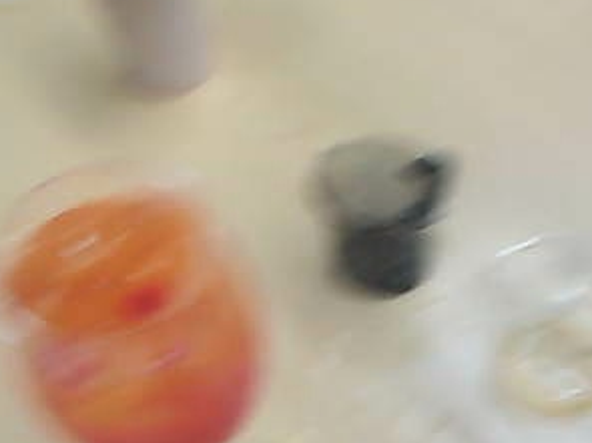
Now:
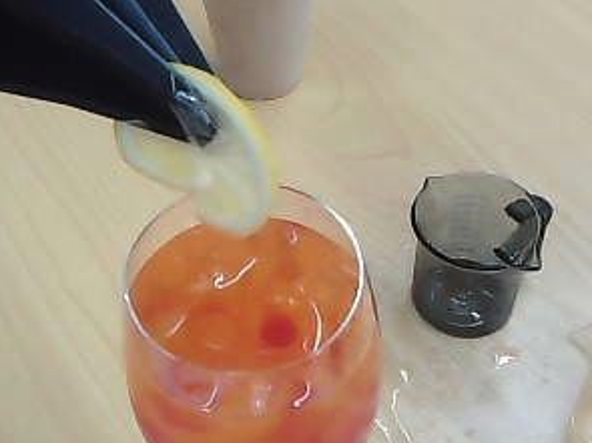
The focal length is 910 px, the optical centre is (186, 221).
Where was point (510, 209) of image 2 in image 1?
[416, 166]
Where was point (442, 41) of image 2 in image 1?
[350, 15]
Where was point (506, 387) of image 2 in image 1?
[432, 339]
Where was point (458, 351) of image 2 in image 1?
[381, 312]
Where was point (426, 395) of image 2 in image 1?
[354, 358]
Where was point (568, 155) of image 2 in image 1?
[478, 109]
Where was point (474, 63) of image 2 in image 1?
[383, 32]
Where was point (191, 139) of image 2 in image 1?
moved
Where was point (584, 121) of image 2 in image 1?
[492, 74]
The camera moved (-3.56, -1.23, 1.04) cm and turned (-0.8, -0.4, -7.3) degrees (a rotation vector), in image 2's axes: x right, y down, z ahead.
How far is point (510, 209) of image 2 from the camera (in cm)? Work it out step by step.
Match in image 1: (416, 166)
Lens distortion: small
With the camera's turn undone = (416, 166) rotated by (0.8, 0.4, 7.3) degrees = (429, 183)
Shift in x = 429 - 510 = -81 px
Pixels from centre = 429 - 186 = 243 px
Depth = (focal length * move right - pixels from centre * move ahead) / shift = (910 * (-3.56) - 243 * 1.04) / (-81) = (-3239.6 - 252.72) / (-81) = -3492.32 / (-81) = 43.1 cm
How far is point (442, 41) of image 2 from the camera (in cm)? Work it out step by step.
Match in image 1: (350, 15)
Lens distortion: small
With the camera's turn undone = (350, 15) rotated by (0.8, 0.4, 7.3) degrees = (383, 24)
Shift in x = 383 - 442 = -59 px
Pixels from centre = 383 - 186 = 197 px
Depth = (focal length * move right - pixels from centre * move ahead) / shift = (910 * (-3.56) - 197 * 1.04) / (-59) = (-3239.6 - 204.88) / (-59) = -3444.48 / (-59) = 58.4 cm
